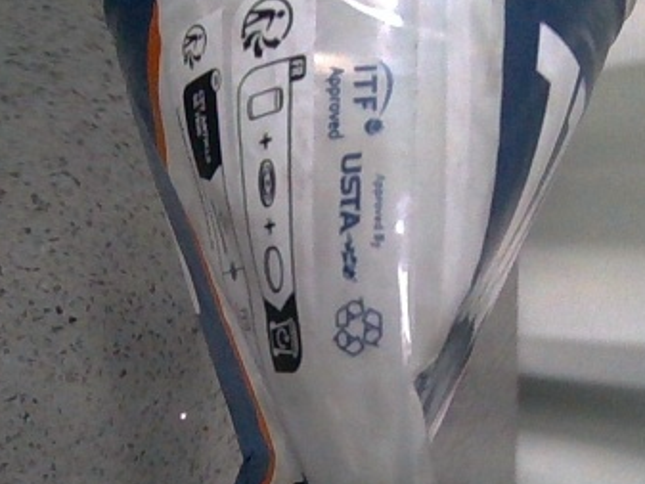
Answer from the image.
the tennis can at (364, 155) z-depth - 0.069 meters
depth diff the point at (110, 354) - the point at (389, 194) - 0.150 meters
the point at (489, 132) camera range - 0.075 meters
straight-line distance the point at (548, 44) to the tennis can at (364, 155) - 0.025 meters
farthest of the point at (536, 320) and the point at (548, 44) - the point at (536, 320)
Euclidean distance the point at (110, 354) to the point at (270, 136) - 0.164 meters
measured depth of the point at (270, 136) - 0.071 meters
